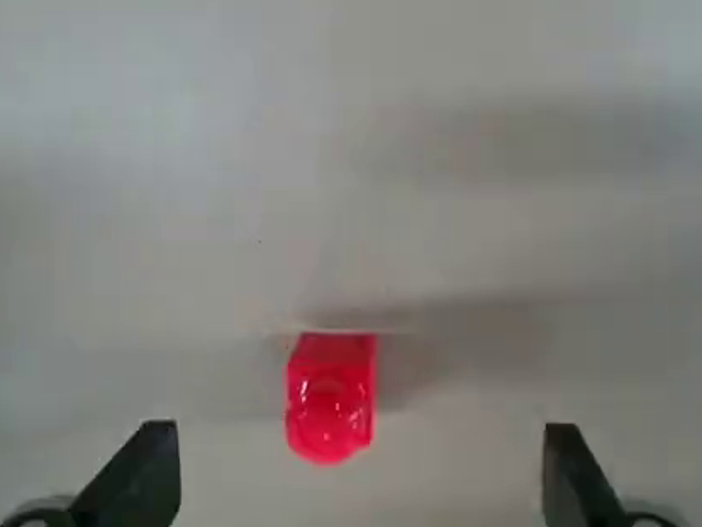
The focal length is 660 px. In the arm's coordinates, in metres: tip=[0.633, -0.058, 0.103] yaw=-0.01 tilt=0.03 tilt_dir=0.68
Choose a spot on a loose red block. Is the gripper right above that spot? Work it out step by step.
Loose red block: at (333, 393)
Going straight down, the gripper lands at: (376, 326)
Offset right in the picture ≈ -0.015 m
Offset up in the picture ≈ -0.016 m
Picture right, in the arm's axes = (cos(yaw), sin(yaw)) = (cos(-0.01), sin(-0.01)) = (1.000, -0.010)
Picture up, in the arm's axes = (-sin(yaw), cos(yaw)) = (0.010, 1.000)
Move = offset right · picture right + offset up · picture up = -0.015 · (1.000, -0.010) + (-0.016) · (0.010, 1.000) = (-0.015, -0.016) m
New position = tip + move = (0.633, -0.058) + (-0.015, -0.016) = (0.618, -0.074) m
Distance to move = √((-0.015)² + (-0.016)²) = 0.022 m
Lined up (within 0.02 m)? 0.022 ≥ 0.02, so no
